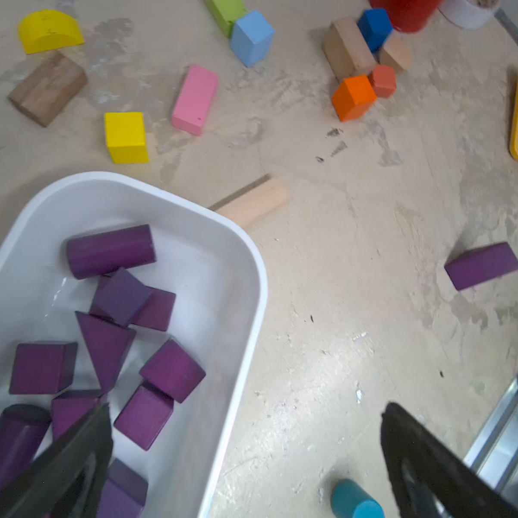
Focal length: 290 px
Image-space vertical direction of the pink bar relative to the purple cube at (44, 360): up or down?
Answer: up
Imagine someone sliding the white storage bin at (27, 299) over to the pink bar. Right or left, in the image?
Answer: right
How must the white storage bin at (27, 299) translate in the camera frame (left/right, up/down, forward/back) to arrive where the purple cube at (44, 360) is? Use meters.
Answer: right: 0.014 / down: 0.037 / back: 0.004
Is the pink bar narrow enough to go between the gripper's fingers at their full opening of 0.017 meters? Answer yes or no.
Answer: No
